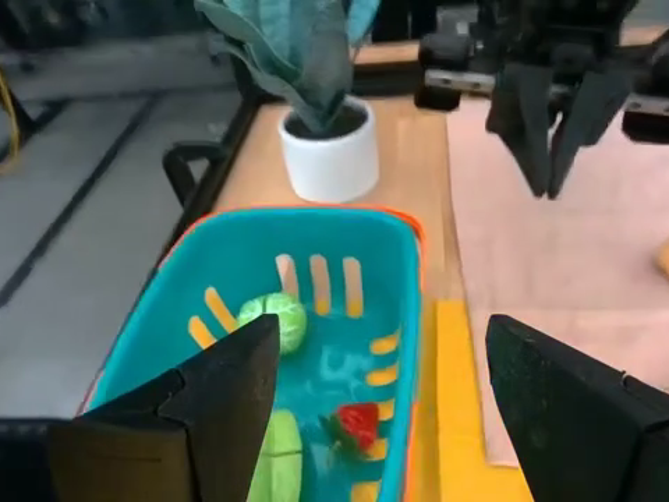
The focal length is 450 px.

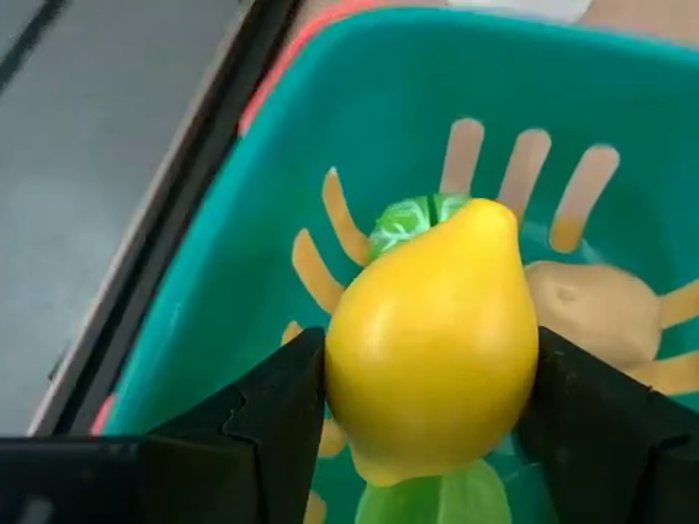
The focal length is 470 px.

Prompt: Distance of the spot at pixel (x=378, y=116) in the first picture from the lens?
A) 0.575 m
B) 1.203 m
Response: A

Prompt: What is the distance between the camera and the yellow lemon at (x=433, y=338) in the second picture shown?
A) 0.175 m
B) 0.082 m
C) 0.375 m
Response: B

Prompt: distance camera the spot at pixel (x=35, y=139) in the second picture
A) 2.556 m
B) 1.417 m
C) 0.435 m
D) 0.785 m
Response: B

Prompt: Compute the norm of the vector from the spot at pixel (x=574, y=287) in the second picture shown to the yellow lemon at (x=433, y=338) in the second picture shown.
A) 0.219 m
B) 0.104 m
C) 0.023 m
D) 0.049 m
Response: B

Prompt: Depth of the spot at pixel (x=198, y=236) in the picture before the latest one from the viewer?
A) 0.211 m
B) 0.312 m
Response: B

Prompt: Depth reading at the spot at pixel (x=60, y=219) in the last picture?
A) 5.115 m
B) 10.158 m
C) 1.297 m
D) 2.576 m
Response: C

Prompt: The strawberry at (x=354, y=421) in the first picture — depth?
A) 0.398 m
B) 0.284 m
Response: B

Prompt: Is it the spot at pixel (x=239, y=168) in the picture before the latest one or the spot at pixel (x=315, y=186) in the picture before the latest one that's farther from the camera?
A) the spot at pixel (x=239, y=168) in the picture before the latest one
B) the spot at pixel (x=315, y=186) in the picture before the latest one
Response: A

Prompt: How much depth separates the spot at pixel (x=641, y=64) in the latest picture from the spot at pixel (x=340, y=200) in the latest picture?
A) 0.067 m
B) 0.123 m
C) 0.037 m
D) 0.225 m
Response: C

